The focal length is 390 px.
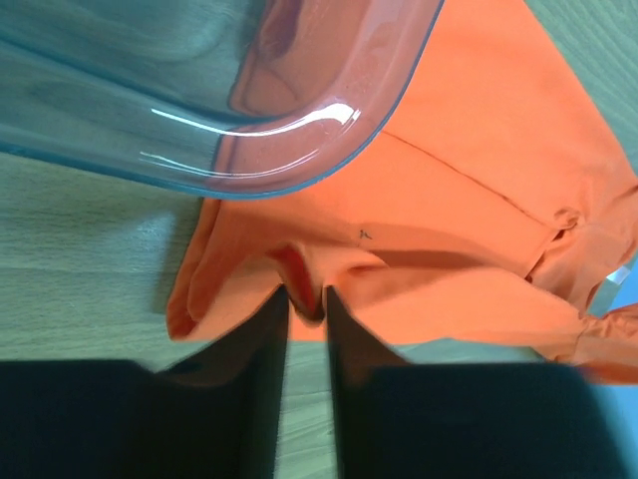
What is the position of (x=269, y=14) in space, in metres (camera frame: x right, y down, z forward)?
(-0.021, -0.093, 0.155)

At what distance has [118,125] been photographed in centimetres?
14.4

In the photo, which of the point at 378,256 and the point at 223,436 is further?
the point at 378,256

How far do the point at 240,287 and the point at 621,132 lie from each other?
0.427 metres

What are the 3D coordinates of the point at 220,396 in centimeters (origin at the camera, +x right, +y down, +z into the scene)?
(-1.2, 1.8, 4.6)

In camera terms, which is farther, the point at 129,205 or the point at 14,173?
the point at 129,205

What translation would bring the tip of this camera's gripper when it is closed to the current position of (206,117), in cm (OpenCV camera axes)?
(-4.2, -6.9, 1.1)

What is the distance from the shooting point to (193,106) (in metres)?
0.156

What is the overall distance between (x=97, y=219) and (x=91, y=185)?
1.4cm

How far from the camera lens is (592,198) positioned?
15.41 inches

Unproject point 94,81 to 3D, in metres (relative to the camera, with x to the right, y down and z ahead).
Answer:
(-0.079, -0.057, 0.134)

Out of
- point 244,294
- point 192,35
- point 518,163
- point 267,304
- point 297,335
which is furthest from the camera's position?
point 518,163

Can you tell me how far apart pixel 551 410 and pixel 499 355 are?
1.549 feet

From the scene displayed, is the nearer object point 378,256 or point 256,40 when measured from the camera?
point 256,40

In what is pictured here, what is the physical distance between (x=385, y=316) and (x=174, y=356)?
133mm

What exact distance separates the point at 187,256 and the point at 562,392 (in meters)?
0.169

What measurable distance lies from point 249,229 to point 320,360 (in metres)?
0.123

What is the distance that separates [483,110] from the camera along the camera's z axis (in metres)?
0.251

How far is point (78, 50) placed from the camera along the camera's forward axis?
0.129 meters

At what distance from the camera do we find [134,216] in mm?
161

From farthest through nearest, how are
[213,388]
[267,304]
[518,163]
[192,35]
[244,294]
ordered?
[518,163] > [244,294] > [192,35] > [267,304] > [213,388]

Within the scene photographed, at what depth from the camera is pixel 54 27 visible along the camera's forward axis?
12.3 centimetres

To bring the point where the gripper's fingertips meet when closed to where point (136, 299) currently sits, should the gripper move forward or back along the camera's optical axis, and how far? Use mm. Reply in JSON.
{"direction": "forward", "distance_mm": 27}

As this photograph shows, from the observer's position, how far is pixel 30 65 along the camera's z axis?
123mm

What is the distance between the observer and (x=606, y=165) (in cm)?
38.0

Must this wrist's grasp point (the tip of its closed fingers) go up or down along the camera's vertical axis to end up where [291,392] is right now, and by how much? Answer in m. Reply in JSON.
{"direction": "down", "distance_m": 0.085}

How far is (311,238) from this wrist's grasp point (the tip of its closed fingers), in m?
0.068
